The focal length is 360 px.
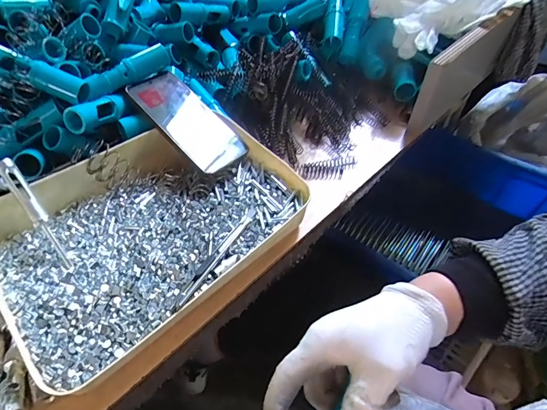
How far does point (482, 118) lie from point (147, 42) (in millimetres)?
701

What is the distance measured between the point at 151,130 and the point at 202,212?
0.409 ft

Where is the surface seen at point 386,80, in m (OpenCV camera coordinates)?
(0.169, -0.188, 0.587)

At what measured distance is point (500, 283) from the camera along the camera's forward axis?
0.965 ft

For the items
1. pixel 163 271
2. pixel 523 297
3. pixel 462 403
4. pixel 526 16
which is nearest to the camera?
pixel 523 297

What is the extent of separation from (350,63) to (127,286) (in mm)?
478

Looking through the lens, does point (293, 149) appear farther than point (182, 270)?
Yes

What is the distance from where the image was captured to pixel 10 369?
28.8 centimetres

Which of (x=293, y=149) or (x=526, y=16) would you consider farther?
(x=526, y=16)

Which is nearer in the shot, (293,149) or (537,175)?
(293,149)

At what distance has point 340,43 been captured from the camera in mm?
590

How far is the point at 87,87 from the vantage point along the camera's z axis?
1.365ft

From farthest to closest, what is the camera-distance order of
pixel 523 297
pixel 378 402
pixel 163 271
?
pixel 163 271 > pixel 523 297 > pixel 378 402

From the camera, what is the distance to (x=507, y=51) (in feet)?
2.047

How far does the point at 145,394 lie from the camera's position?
0.328m

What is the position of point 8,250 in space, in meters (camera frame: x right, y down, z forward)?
(-0.286, 0.049, 0.364)

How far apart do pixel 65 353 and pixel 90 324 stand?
3.0cm

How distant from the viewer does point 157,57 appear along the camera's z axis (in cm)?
47.5

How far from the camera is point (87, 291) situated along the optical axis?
0.322 m

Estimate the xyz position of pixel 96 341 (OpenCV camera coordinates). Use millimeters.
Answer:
(-155, 120, 297)

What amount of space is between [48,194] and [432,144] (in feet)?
2.259

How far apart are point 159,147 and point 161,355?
0.254 metres

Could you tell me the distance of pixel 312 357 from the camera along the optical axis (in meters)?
0.273
